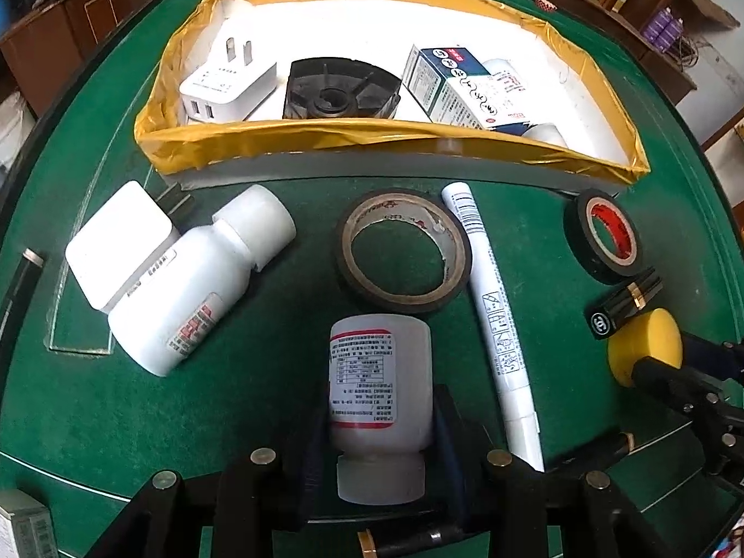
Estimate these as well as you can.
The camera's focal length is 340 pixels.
Which is nearer in depth, the white bottle at (179, 299) or the tape roll at (385, 205)? Answer in JSON.
Answer:
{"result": "white bottle"}
how wide the tape roll at (385, 205) is? [mm] Answer in JSON.
Answer:
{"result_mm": 55}
